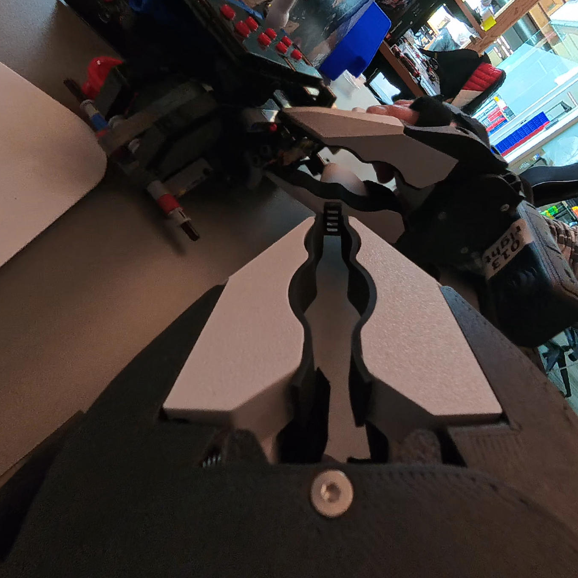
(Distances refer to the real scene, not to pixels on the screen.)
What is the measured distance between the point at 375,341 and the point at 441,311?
0.80 inches

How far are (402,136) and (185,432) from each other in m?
0.167

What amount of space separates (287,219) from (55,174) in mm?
130

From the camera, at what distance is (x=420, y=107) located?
184 millimetres

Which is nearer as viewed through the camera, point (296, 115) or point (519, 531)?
point (519, 531)

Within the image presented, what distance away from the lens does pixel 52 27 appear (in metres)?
0.189

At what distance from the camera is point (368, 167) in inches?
14.99

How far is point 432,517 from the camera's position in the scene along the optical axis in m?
0.048

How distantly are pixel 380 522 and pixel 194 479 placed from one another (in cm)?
2.8

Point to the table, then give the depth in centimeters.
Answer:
[58,311], 13.4 centimeters

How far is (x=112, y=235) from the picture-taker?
0.518 feet

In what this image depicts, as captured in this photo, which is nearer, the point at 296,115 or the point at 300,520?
the point at 300,520

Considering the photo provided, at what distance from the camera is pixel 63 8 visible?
201mm

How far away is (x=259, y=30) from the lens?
142 millimetres

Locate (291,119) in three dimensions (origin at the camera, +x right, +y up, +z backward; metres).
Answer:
(0.003, 0.087, -0.167)

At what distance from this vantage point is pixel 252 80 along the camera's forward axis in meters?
0.142

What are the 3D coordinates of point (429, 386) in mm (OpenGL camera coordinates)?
(29, -19, -67)
